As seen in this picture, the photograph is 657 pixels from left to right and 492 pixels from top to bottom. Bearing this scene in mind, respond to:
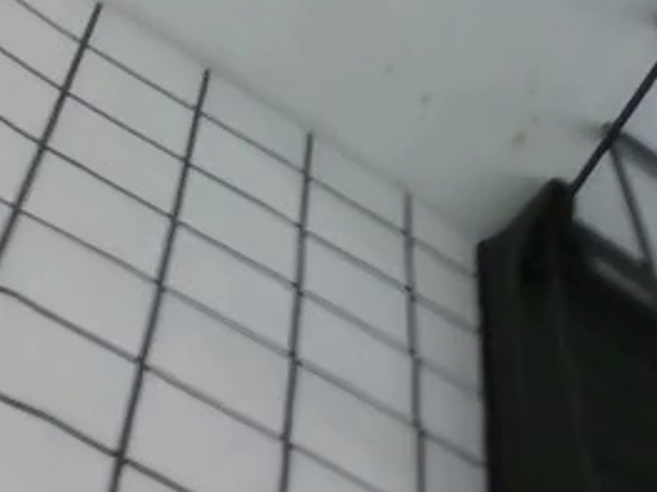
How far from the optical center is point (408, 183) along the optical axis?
578mm

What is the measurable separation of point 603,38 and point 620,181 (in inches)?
2.47

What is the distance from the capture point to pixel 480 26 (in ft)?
1.722

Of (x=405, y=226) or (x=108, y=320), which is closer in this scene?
(x=108, y=320)

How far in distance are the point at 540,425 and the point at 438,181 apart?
0.122 metres

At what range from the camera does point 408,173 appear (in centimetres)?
57.4

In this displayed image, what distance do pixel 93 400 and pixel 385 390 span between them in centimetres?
12.8

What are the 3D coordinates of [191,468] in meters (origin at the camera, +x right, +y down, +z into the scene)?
(-0.035, 0.057, 0.395)

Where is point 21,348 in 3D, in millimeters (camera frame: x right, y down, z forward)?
(-76, 25, 383)

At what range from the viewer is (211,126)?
531 mm

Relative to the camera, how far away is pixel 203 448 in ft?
1.323

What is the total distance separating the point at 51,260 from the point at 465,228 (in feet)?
0.699

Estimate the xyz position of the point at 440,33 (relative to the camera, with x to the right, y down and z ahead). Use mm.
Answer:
(39, -75, 527)

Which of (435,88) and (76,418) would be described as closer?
(76,418)

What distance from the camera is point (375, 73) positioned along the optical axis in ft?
1.776

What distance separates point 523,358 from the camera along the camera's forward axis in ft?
1.695

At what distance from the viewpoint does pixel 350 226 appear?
0.551m

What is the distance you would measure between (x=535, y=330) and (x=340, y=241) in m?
0.076

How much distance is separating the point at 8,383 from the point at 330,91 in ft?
0.694

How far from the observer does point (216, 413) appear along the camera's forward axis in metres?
0.418
